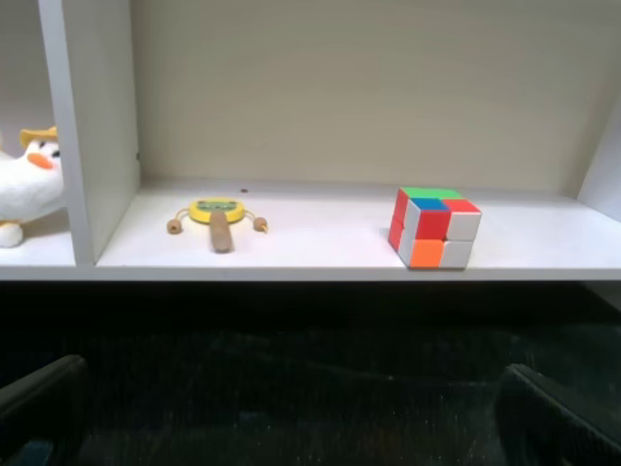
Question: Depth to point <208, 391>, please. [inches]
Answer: 12.3 in

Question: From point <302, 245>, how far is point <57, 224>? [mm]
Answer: 199 mm

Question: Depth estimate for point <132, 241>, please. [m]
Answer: 0.334 m

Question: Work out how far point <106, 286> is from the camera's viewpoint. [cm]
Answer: 41.9 cm

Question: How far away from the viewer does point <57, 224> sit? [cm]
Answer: 33.2 cm

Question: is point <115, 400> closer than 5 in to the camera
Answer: no

